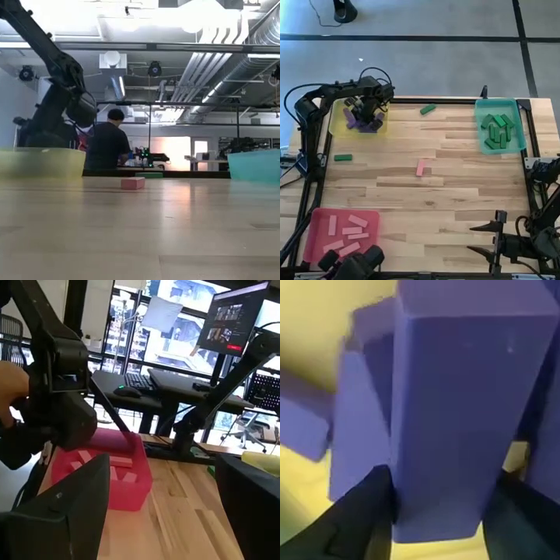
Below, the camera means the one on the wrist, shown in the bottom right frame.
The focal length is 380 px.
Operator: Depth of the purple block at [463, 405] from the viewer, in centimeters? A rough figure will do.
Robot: Approximately 7 centimeters.
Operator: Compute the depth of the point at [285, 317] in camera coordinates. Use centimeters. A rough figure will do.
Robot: Approximately 12 centimeters.
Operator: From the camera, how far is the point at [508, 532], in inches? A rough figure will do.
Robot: Approximately 3 inches.
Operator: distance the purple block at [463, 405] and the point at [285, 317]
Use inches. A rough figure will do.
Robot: Approximately 3 inches.
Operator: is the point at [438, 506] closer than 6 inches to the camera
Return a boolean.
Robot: True
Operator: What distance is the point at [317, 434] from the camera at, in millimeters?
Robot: Approximately 127 millimeters.
